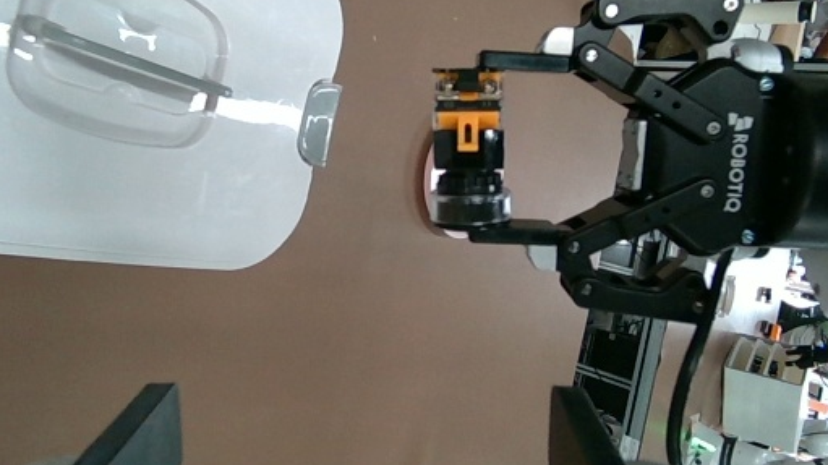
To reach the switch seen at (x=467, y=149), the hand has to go right.
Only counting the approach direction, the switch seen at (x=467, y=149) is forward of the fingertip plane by 8 cm.
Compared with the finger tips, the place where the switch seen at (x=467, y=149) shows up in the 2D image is higher.
